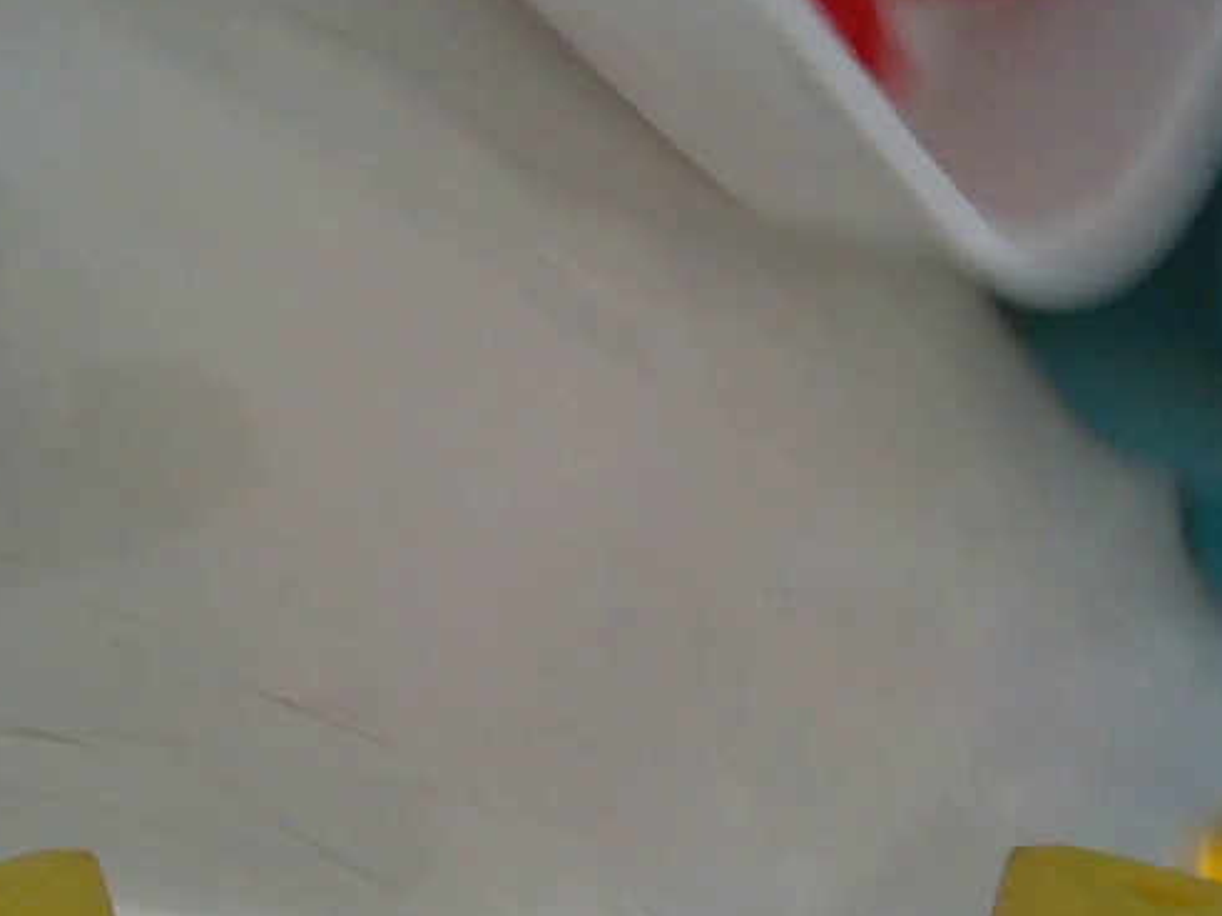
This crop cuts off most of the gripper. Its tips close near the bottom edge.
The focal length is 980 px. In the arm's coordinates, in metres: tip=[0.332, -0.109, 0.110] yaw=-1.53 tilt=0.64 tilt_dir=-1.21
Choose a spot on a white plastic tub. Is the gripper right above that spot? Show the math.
White plastic tub: pixel (1068, 118)
Where the gripper would land: (235, 622)
Gap right in the image ~ 0.143 m
Gap up in the image ~ 0.085 m
Image right, in the arm's axes = (cos(yaw), sin(yaw)) = (cos(-1.53), sin(-1.53)) = (0.041, -0.999)
Image up, in the arm's axes = (-sin(yaw), cos(yaw)) = (0.999, 0.041)
Move = gap right * image right + gap up * image up = 0.143 * (0.041, -0.999) + 0.085 * (0.999, 0.041) = (0.091, -0.139) m
Target = tip + move = (0.332, -0.109) + (0.091, -0.139) = (0.423, -0.248) m
Distance to move = sqrt(0.091**2 + (-0.139)**2) = 0.166 m
Lined up (within 0.02 m)? 0.166 >= 0.02, so no
